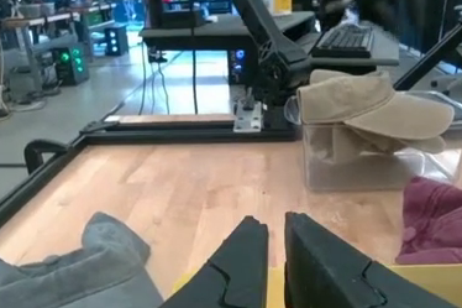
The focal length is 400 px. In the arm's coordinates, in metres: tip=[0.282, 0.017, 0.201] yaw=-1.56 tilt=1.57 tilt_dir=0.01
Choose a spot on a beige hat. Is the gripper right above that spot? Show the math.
Beige hat: at (356, 100)
Going straight down, the gripper lands: below the picture
Error right in the picture ≈ 0.140 m
Error up in the picture ≈ 0.402 m
Picture right, in the arm's axes = (cos(yaw), sin(yaw)) = (cos(-1.56), sin(-1.56)) = (0.011, -1.000)
Picture up, in the arm's axes = (-sin(yaw), cos(yaw)) = (1.000, 0.011)
Move = error right × picture right + error up × picture up = 0.140 × (0.011, -1.000) + 0.402 × (1.000, 0.011) = (0.404, -0.136) m
New position = tip + move = (0.282, 0.017) + (0.404, -0.136) = (0.686, -0.119) m
Length of the move = √(0.404² + (-0.136)²) = 0.426 m
Lined up (within 0.02 m)? 0.426 ≥ 0.02, so no
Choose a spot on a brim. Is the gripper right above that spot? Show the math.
Brim: at (413, 118)
Going straight down, the gripper lands: below the picture
Error right in the picture ≈ 0.209 m
Error up in the picture ≈ 0.389 m
Picture right, in the arm's axes = (cos(yaw), sin(yaw)) = (cos(-1.56), sin(-1.56)) = (0.011, -1.000)
Picture up, in the arm's axes = (-sin(yaw), cos(yaw)) = (1.000, 0.011)
Move = error right × picture right + error up × picture up = 0.209 × (0.011, -1.000) + 0.389 × (1.000, 0.011) = (0.391, -0.205) m
New position = tip + move = (0.282, 0.017) + (0.391, -0.205) = (0.673, -0.188) m
Length of the move = √(0.391² + (-0.205)²) = 0.441 m
Lined up (within 0.02 m)? 0.441 ≥ 0.02, so no
